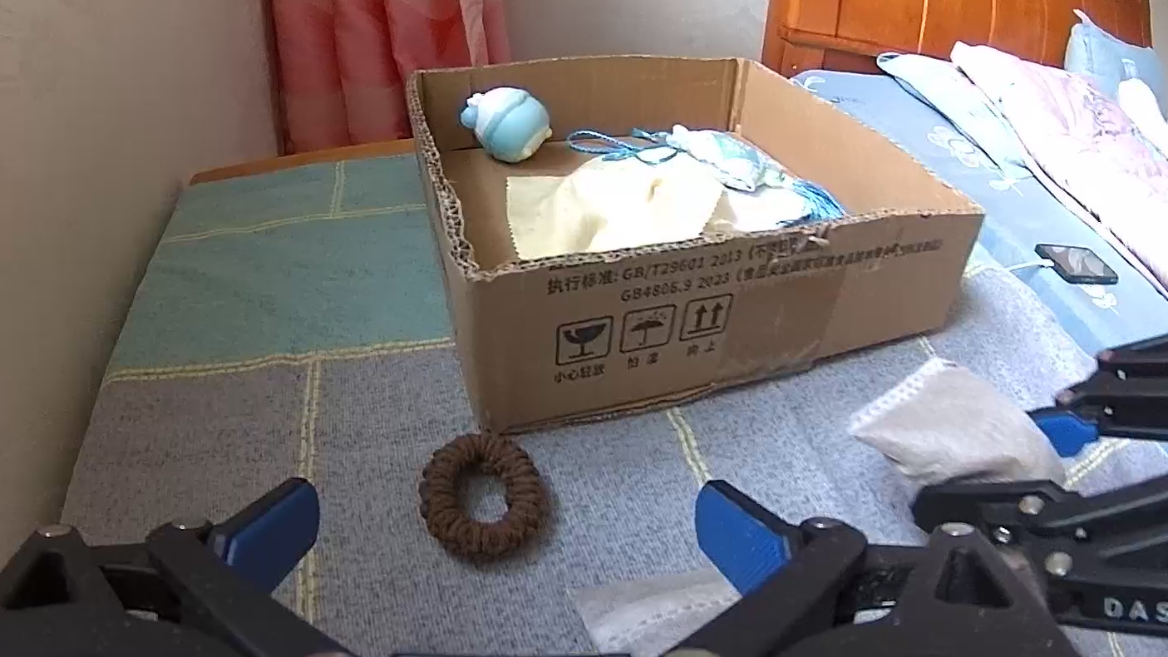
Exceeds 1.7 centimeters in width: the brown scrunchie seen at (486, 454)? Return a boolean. True
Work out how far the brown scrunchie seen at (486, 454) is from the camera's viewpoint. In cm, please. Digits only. 21.5
